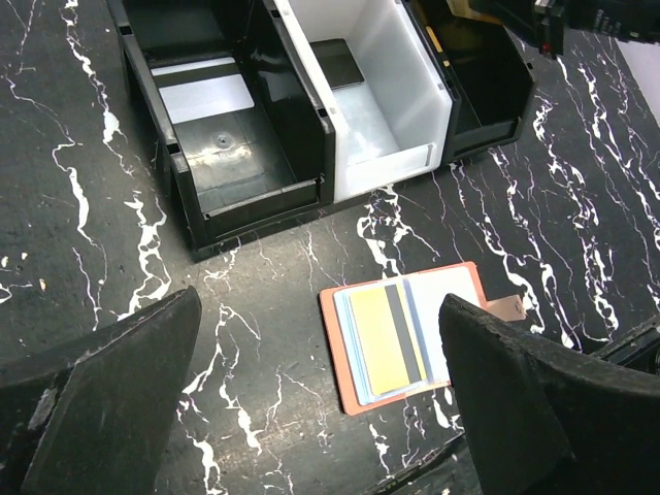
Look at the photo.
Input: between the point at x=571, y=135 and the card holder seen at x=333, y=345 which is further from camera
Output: The point at x=571, y=135.
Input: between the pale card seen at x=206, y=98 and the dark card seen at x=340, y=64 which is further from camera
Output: The dark card.
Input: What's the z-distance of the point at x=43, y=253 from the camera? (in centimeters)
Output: 28.5 centimeters.
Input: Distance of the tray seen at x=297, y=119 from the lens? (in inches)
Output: 12.8 inches.
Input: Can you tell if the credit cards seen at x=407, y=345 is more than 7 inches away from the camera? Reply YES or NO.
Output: YES.
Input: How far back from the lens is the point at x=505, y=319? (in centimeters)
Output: 36.9 centimeters.
